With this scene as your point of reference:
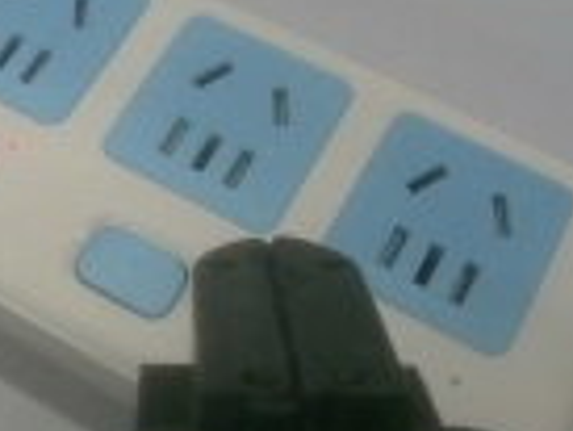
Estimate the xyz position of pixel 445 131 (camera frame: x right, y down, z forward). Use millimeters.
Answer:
(27, -14, 162)

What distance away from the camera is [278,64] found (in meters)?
0.17

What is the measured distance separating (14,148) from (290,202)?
4.9 cm

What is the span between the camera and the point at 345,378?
81 mm

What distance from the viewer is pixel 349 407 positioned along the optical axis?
7.9 cm

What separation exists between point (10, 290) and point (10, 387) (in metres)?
0.03

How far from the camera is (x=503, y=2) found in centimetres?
21.0

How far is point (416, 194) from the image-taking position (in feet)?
0.51

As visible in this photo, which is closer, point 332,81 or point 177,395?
point 177,395

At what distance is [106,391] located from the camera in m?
0.17

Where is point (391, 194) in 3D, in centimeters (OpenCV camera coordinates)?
(1.7, -0.3, 15.6)

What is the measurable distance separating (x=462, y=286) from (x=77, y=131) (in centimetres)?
7.0

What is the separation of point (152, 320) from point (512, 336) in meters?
0.06

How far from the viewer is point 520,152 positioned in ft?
0.53

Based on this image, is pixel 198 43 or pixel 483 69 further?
pixel 483 69

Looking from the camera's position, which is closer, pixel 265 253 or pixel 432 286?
pixel 265 253

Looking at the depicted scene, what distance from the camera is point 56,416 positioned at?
16.5 centimetres

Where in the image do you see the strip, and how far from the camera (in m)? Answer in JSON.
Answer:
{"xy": [161, 144], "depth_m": 0.157}
